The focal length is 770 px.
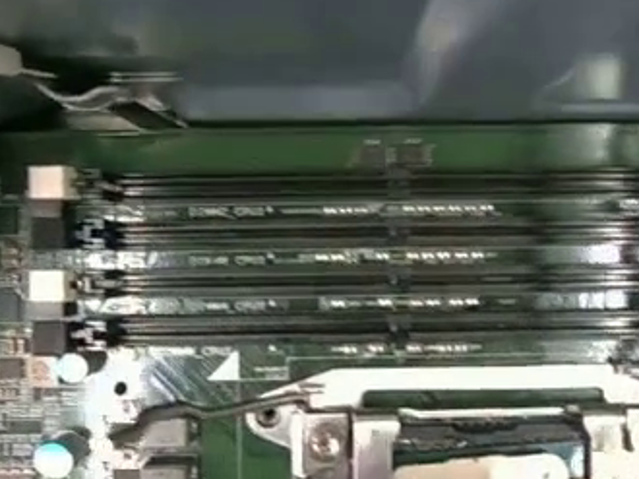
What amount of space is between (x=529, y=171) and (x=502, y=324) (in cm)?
3.4

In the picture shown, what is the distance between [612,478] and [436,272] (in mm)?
58

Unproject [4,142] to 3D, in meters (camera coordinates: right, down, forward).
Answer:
(-0.069, -0.021, 0.170)

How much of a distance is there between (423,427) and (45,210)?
91 millimetres

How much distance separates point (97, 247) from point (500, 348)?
89mm

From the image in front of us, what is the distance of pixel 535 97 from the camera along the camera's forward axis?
0.505 ft

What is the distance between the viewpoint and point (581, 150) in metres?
0.168

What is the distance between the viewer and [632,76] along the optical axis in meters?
0.138

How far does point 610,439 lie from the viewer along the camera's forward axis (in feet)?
0.531

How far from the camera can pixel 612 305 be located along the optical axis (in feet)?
0.548

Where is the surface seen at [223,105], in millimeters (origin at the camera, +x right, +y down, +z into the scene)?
(-20, -28, 165)

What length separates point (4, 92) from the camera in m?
0.144

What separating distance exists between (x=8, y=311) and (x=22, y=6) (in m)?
0.081

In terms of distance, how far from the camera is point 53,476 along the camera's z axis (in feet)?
0.525

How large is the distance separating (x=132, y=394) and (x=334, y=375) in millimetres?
45

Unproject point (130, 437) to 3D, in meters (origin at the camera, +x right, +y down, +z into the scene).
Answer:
(-0.042, 0.044, 0.167)

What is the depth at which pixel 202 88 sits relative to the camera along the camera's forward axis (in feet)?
0.517

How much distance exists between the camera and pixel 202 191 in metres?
0.167
